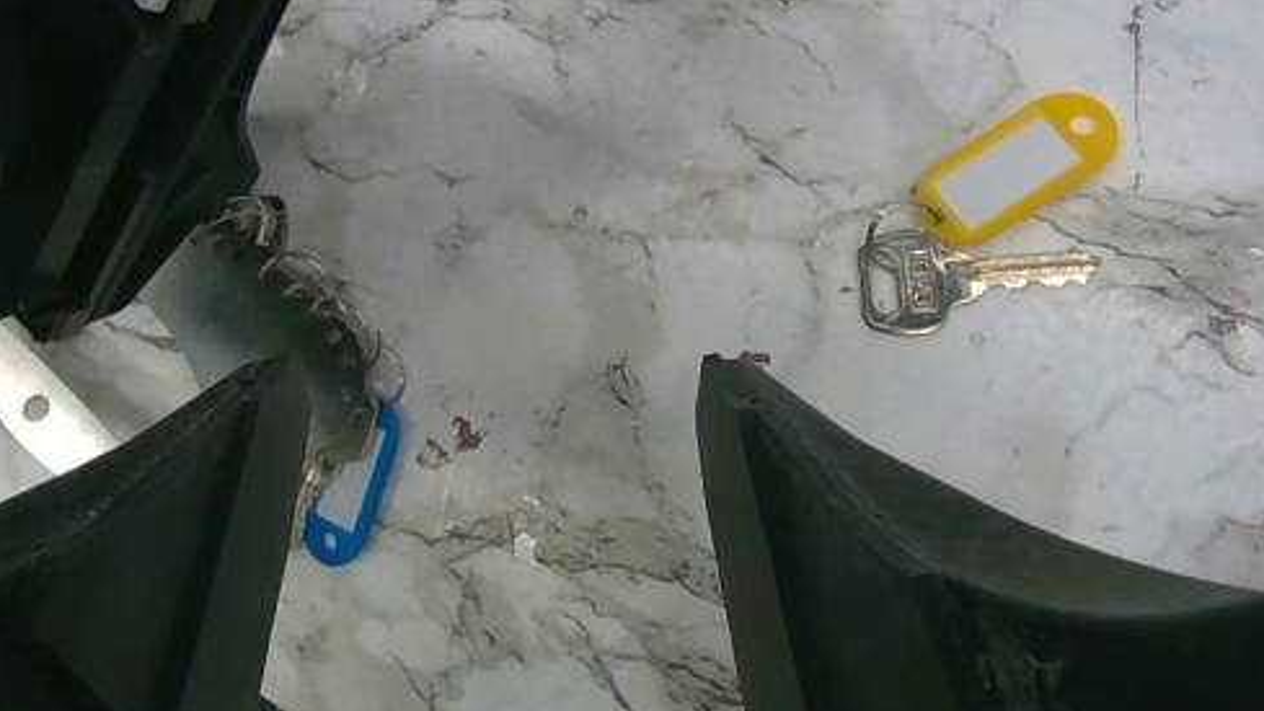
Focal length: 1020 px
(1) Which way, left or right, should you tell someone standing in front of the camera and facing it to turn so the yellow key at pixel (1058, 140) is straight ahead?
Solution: left
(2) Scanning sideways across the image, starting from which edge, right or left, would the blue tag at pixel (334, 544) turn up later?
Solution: right
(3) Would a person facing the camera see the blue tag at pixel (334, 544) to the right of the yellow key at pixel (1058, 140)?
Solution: yes
